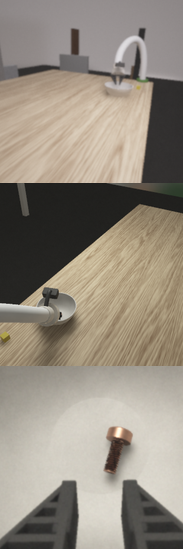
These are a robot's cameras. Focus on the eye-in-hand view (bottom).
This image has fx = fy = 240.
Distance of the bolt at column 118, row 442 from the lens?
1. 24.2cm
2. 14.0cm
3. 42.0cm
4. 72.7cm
2
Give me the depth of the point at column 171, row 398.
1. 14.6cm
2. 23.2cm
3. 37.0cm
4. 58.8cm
1
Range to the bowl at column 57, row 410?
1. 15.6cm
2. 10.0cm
1
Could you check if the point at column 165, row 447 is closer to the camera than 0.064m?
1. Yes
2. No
2
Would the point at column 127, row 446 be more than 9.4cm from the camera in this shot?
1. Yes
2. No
1
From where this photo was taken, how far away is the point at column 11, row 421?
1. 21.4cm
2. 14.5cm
2
